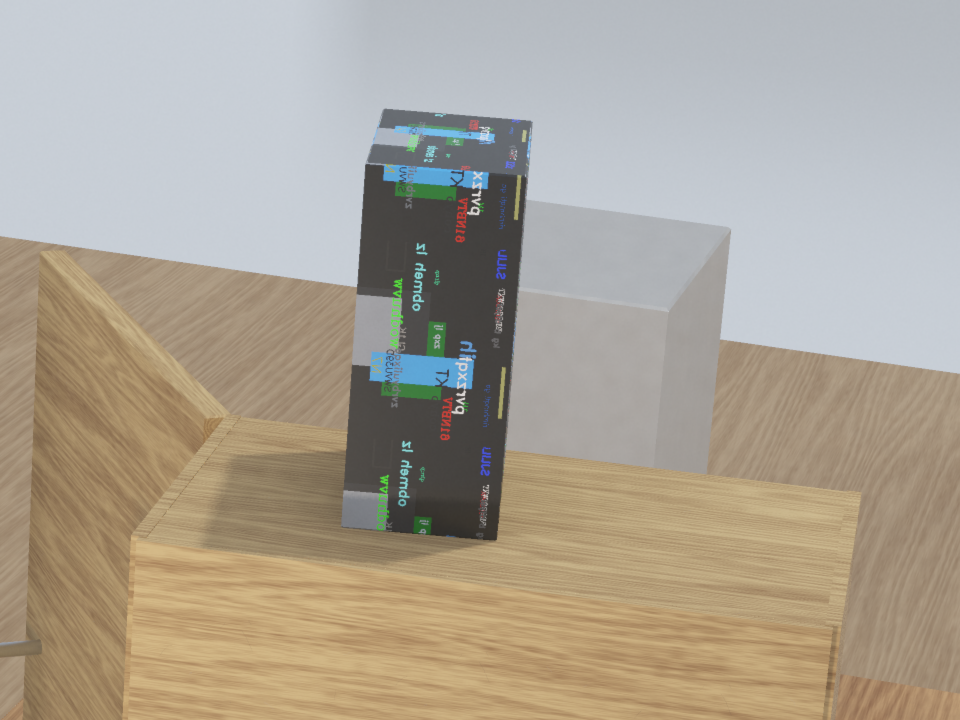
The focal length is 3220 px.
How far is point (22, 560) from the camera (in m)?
4.466
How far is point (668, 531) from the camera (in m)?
1.347
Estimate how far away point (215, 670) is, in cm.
130.0
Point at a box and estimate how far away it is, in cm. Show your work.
Position in the image: (435, 323)
Edge pixels: (417, 533), (451, 114)
Apparent size = sqrt((451 - 417)**2 + (533 - 114)**2) = 420 px
Physical size ~ 17.9 cm
Depth = focal length * physical size / apparent size = 3220 * 17.9 / 420 = 137.2 cm
